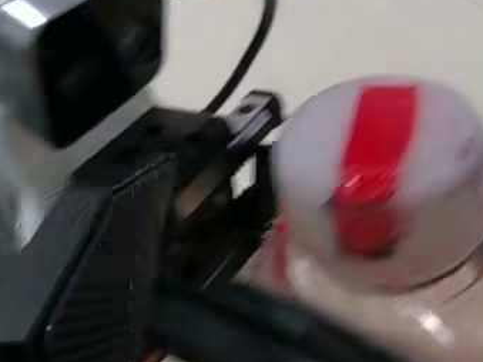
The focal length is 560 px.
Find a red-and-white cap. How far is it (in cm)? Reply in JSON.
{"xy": [382, 157], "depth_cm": 8.7}
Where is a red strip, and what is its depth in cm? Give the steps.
Pixel: (385, 110)
Edge pixels: (360, 254), (384, 86)
Apparent span = sqrt((384 - 360)^2 + (254 - 86)^2) = 170 px
True span: about 3.0 cm
Distance = focal length * true span / apparent span = 560 * 3.0 / 170 = 9.9 cm
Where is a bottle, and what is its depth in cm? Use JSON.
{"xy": [395, 240], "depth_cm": 8.7}
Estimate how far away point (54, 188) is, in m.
0.149
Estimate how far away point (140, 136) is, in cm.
16.0
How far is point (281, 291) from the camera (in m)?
0.113
